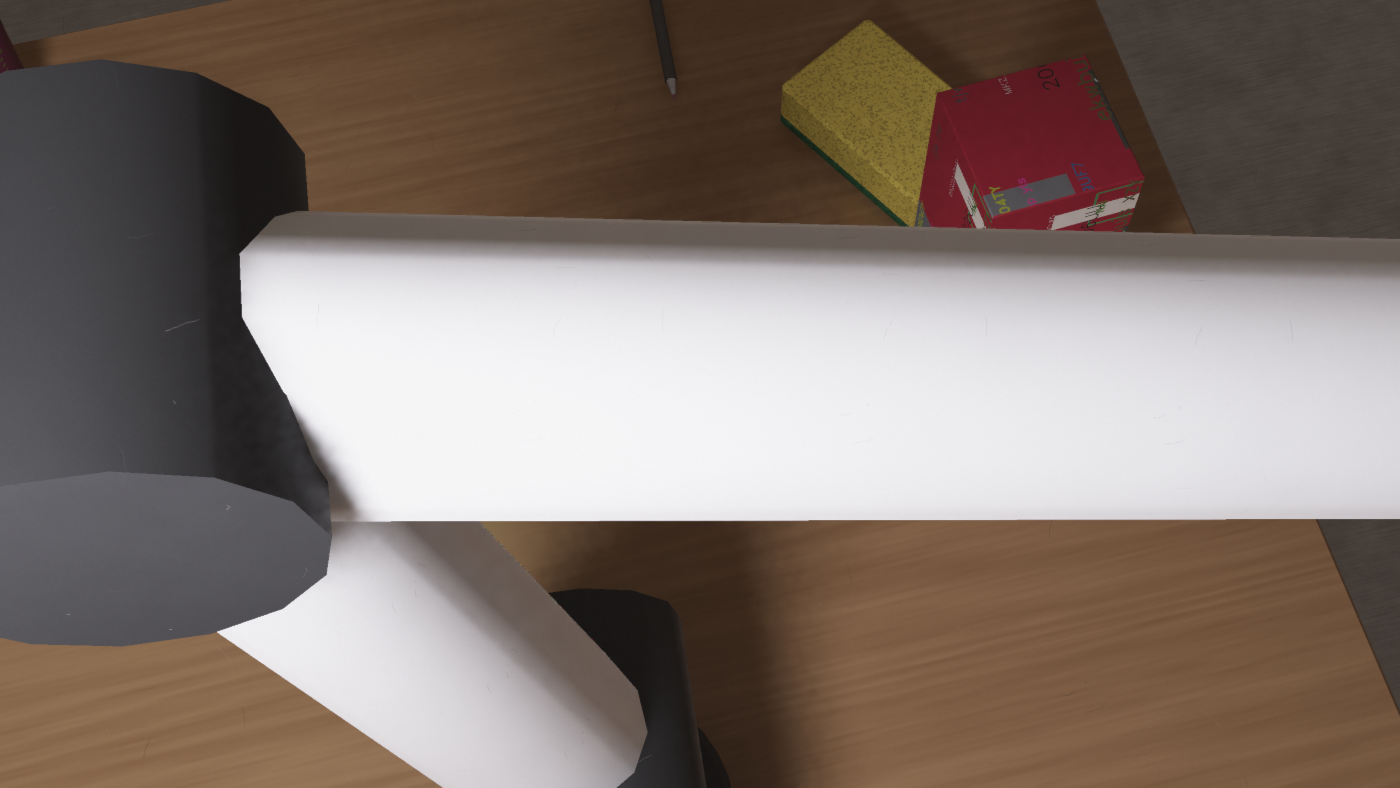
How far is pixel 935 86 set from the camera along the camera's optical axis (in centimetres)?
115.5

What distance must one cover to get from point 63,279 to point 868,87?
2.374 ft

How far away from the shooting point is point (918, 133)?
1141 millimetres

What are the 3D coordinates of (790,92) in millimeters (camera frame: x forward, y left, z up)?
(1155, -50, 166)

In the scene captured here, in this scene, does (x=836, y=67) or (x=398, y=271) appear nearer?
(x=398, y=271)

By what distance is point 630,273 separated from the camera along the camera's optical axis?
1.737 feet

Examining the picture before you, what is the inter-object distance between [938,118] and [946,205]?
47mm

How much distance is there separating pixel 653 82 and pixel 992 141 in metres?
0.301

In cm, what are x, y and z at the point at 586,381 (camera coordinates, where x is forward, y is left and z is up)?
(52.0, 2.8, 0.3)

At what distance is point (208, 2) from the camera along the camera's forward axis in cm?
200.0

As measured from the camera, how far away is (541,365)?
1.698 feet

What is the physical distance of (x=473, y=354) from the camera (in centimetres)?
51.5

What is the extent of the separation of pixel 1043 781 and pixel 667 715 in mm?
240

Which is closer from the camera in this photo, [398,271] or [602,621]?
[398,271]

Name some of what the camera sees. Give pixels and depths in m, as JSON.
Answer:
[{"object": "sponge", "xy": [868, 116], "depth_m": 1.146}]

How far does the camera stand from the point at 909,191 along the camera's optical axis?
3.688ft

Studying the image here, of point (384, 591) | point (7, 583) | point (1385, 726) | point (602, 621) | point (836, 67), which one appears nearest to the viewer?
point (7, 583)

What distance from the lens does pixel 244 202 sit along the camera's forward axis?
522 millimetres
